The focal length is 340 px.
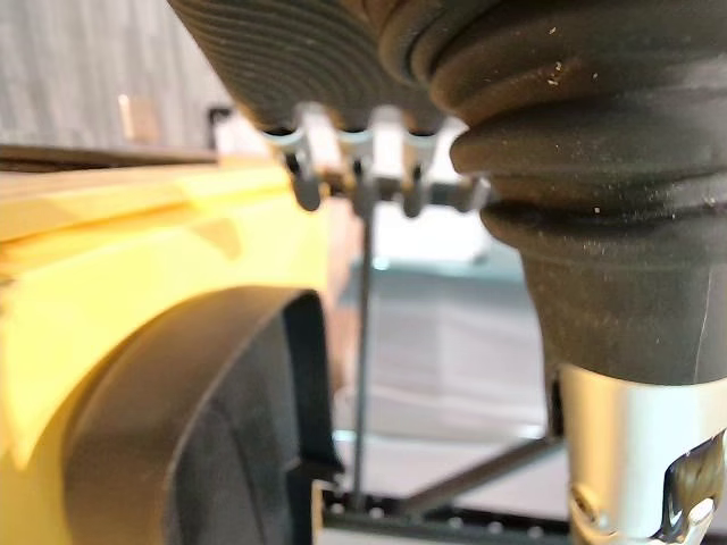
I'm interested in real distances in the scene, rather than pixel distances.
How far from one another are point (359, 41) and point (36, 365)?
0.10m

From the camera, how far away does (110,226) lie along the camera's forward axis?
103 mm

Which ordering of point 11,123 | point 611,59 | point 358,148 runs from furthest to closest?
point 11,123
point 358,148
point 611,59

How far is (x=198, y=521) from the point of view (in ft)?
0.48

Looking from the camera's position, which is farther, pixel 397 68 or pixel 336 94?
pixel 336 94

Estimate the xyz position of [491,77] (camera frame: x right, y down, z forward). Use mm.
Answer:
(19, -32, 54)

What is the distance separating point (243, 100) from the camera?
0.09 meters

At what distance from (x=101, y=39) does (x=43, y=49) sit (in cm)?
15.5

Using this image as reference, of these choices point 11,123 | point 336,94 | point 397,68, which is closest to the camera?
point 397,68

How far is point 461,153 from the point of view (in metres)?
0.07

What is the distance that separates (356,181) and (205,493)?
0.505ft

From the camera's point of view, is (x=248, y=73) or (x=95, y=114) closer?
(x=248, y=73)

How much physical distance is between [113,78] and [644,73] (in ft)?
3.91

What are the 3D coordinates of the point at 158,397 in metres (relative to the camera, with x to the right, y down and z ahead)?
(-0.055, 0.030, 0.089)

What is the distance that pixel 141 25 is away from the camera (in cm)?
89.6

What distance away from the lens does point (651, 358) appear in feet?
0.15

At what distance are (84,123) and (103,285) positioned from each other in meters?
1.04

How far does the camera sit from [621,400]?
48 millimetres

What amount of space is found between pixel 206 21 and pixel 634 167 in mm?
76

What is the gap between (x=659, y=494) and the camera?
1.85 inches

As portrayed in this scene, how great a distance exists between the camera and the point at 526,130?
1.98 inches

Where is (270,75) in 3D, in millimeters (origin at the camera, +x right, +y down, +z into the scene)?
(-24, -49, 82)

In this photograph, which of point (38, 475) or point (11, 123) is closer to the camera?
point (38, 475)
